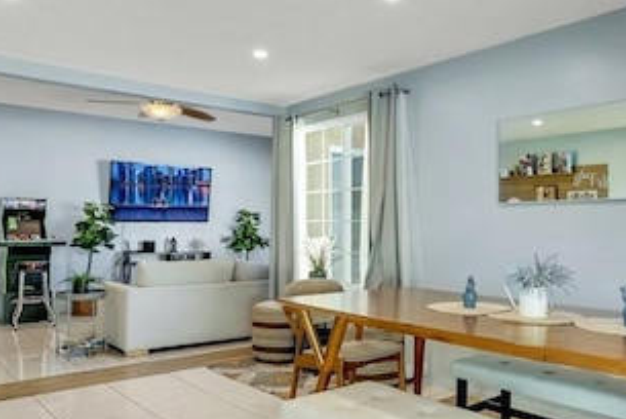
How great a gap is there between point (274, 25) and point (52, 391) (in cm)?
303

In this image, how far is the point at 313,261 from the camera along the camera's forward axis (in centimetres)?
586

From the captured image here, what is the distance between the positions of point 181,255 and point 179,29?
5.38 metres

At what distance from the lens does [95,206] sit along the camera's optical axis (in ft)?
26.0

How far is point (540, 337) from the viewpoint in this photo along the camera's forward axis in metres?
2.08

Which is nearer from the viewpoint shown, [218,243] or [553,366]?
[553,366]

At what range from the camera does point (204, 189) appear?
9.14 m

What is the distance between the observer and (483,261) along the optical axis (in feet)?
13.6

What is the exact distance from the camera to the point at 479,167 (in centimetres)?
421

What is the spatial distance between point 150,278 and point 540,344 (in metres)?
4.21

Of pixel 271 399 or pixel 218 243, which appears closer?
pixel 271 399

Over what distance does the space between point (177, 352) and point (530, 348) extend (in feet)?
13.8

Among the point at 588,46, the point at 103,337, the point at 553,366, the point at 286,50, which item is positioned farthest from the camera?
the point at 103,337

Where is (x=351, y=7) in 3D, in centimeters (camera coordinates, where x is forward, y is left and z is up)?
(350, -25, 124)

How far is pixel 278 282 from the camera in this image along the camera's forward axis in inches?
243

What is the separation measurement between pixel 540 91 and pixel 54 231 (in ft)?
21.5

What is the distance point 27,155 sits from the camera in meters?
7.76

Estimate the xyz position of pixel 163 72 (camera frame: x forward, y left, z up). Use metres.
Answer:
(5.21, 1.30, 1.21)

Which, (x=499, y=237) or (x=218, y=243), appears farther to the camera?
(x=218, y=243)

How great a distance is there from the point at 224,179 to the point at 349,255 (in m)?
4.25

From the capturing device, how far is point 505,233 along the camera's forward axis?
399 centimetres

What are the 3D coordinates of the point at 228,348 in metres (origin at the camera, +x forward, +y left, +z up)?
(5.71, 0.80, -1.36)

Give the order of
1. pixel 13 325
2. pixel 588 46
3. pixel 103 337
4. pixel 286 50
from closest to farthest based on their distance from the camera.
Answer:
pixel 588 46 → pixel 286 50 → pixel 103 337 → pixel 13 325
